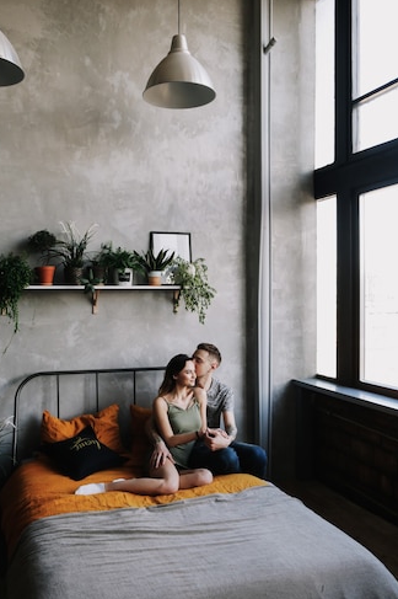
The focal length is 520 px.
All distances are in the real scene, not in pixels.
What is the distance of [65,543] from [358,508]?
2.47 meters

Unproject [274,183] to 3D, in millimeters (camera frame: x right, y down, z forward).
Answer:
(671, -1028, 4621)

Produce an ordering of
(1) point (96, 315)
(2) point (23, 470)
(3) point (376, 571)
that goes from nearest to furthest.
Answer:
(3) point (376, 571) → (2) point (23, 470) → (1) point (96, 315)

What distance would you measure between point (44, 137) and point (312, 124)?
2406 millimetres

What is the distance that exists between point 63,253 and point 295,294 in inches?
81.8

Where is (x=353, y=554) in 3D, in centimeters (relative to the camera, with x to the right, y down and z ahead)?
(70, 115, 236)

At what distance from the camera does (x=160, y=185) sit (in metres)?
4.31

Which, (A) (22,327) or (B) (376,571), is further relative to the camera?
(A) (22,327)

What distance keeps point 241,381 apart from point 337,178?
6.35 feet

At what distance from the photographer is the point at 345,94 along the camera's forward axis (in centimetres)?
440

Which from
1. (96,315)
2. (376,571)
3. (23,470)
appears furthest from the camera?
(96,315)

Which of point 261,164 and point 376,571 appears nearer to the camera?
point 376,571

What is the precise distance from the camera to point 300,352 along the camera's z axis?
474 centimetres

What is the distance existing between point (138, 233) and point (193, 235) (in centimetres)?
49

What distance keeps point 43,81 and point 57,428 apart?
2646 mm

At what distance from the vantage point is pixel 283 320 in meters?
4.67

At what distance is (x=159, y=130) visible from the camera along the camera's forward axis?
431 centimetres

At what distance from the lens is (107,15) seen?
4.17m

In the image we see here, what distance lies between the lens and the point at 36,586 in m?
2.14

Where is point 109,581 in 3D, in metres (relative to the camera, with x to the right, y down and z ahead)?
(-0.37, 1.16, 2.13)

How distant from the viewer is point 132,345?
13.9 ft

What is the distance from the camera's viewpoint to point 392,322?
4009 millimetres

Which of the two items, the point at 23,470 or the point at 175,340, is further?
the point at 175,340
